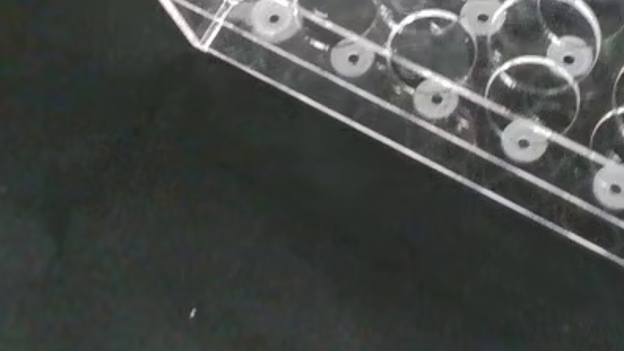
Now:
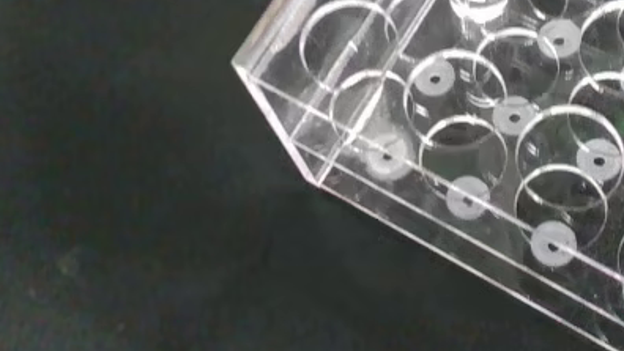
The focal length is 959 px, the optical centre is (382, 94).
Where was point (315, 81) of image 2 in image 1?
out of view
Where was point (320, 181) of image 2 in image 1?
[207, 45]
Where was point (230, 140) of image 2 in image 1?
[115, 5]
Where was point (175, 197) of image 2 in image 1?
[58, 62]
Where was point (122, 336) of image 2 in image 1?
[5, 198]
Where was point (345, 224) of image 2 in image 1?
[232, 85]
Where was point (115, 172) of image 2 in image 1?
out of view
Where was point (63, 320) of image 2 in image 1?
out of view
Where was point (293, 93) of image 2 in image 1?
out of view
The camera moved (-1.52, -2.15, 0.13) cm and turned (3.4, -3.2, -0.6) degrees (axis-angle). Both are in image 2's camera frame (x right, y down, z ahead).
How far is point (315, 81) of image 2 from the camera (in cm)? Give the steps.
Match in image 1: out of view, so can't triangulate
Depth ≈ 21.9 cm
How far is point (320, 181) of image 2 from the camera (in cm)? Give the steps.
Match in image 1: (207, 45)
Lens distortion: small
Corrected for the turn = (207, 45) rotated by (-3.4, 3.2, 0.6) degrees = (262, 101)
Disparity in y = 101 - 181 = -80 px
Pixels from centre = 101 - 94 = 7 px
Depth = (focal length · move down - pixels from centre · move ahead) / disparity = (959 · (-2.15) - 7 · 0.13) / (-80) = (-2061.85 - 0.91) / (-80) = -2062.76 / (-80) = 25.8 cm
